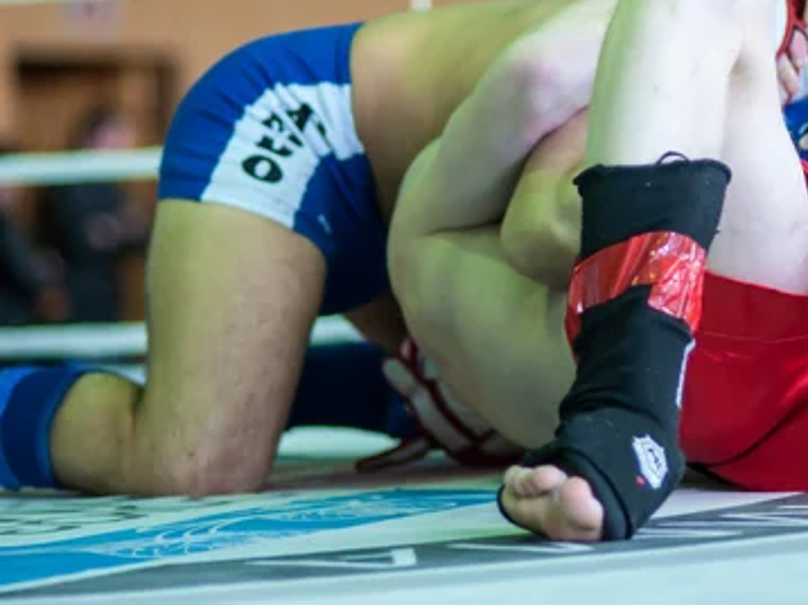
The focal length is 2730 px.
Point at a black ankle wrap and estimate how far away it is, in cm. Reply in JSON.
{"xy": [633, 346], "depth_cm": 261.6}
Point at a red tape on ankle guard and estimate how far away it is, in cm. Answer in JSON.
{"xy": [642, 269], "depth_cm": 263.7}
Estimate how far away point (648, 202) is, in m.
2.675
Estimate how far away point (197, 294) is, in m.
3.588
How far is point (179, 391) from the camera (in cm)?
356.5
